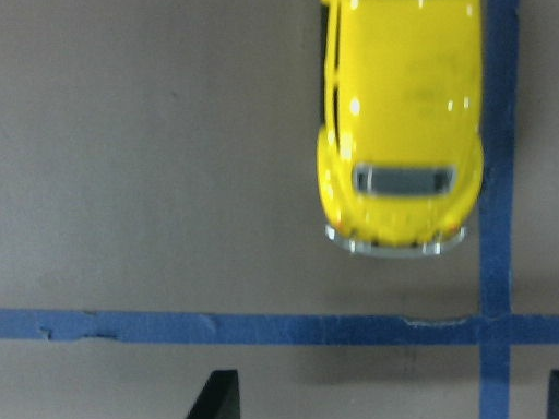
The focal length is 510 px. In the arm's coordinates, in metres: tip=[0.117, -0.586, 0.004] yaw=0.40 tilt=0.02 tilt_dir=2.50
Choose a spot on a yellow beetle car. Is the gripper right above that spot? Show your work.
Yellow beetle car: at (400, 159)
Going straight down, the gripper lands at: (387, 362)
Gap right in the picture ≈ 0.002 m
Gap up in the picture ≈ 0.071 m
Picture right, in the arm's axes = (cos(yaw), sin(yaw)) = (cos(0.40), sin(0.40)) = (0.921, 0.389)
Picture up, in the arm's axes = (-sin(yaw), cos(yaw)) = (-0.389, 0.921)
Move = gap right × picture right + gap up × picture up = 0.002 × (0.921, 0.389) + 0.071 × (-0.389, 0.921) = (-0.026, 0.066) m
New position = tip + move = (0.117, -0.586) + (-0.026, 0.066) = (0.091, -0.520) m
Distance to move = √((-0.026)² + 0.066²) = 0.071 m
Lined up (within 0.02 m)? 0.071 ≥ 0.02, so no
